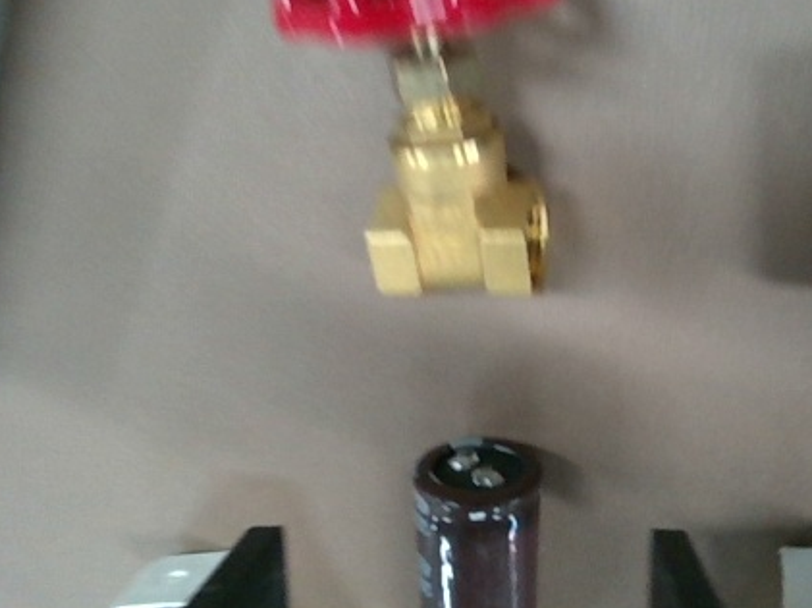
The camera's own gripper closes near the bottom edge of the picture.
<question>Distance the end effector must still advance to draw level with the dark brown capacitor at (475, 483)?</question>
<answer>About 0.009 meters.</answer>
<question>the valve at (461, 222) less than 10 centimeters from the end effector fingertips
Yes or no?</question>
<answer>Yes.</answer>
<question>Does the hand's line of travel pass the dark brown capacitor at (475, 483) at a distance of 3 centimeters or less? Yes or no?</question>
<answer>Yes.</answer>
